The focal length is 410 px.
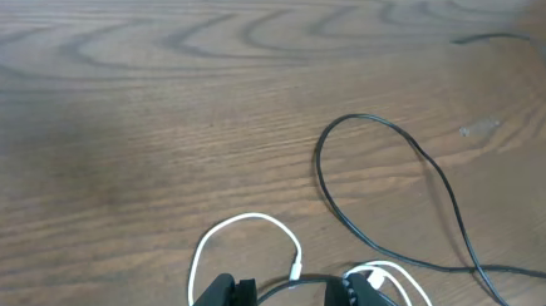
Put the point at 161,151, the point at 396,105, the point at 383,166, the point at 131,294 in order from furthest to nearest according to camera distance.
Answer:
the point at 396,105
the point at 383,166
the point at 161,151
the point at 131,294

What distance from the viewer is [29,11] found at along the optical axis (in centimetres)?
45.4

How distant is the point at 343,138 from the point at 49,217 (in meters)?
0.318

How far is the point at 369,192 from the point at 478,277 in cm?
15.9

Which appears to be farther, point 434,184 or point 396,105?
point 396,105

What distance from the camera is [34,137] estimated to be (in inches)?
15.39

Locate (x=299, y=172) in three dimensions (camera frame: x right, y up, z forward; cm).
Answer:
(3.0, -2.2, 45.4)

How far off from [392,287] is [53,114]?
15.09 inches

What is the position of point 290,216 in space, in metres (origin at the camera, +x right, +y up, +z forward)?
(0.019, -0.066, 0.427)

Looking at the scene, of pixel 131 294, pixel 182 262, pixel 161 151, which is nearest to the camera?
pixel 131 294

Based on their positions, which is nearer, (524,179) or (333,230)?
(333,230)

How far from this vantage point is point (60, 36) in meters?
0.450

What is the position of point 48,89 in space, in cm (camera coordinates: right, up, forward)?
(-22.5, 6.4, 41.7)

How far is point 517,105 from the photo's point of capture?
622 mm

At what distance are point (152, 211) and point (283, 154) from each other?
0.499 feet

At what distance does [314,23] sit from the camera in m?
0.575

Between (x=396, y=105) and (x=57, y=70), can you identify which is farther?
(x=396, y=105)

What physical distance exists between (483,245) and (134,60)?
18.15 inches

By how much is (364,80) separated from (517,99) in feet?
0.914

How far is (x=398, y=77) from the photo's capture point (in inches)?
22.56

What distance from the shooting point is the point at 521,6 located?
76.9 cm

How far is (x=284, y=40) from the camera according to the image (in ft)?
1.777

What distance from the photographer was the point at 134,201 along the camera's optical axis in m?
0.389
